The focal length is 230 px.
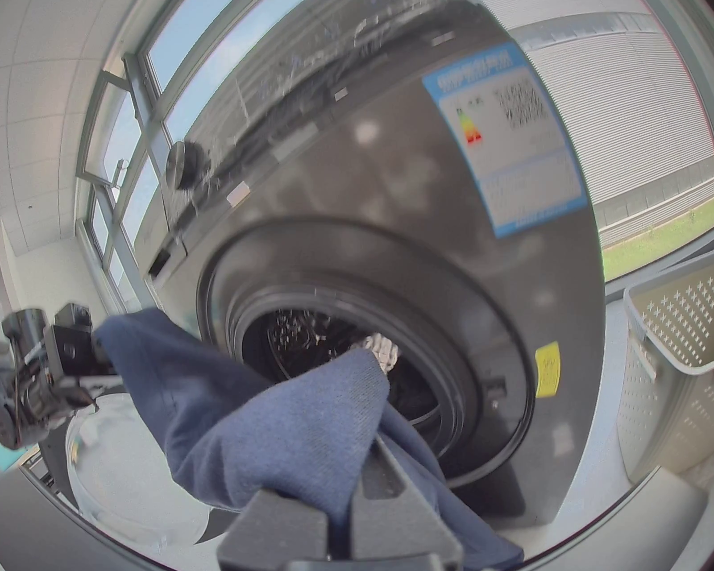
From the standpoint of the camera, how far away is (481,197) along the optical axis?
13.1 cm

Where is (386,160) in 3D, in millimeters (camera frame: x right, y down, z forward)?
(20, -82, 142)

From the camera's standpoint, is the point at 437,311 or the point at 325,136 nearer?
the point at 325,136

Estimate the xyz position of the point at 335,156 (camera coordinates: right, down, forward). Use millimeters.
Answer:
(-14, -91, 150)

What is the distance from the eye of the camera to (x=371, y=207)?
159 mm

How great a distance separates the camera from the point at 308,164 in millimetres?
159

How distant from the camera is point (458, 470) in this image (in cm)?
25.0

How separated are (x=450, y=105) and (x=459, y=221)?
72 mm

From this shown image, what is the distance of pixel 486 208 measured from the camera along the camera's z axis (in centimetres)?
13.3

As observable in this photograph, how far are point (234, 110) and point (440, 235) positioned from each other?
0.20 m

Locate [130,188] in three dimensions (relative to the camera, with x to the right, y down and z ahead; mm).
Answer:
(-1842, -825, 1285)

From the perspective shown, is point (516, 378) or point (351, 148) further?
point (516, 378)

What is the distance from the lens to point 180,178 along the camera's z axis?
0.611 ft

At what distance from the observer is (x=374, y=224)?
0.537 ft

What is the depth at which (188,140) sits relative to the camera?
185mm

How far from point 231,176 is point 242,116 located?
0.177 feet

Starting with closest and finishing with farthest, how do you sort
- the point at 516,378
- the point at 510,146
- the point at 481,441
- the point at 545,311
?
the point at 510,146 → the point at 545,311 → the point at 516,378 → the point at 481,441

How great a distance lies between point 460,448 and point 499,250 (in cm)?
23.8

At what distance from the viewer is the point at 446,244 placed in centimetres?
15.2

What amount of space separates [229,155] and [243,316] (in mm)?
184

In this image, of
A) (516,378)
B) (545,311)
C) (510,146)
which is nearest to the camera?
(510,146)

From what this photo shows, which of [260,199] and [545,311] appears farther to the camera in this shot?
[260,199]

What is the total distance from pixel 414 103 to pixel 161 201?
32.5 cm
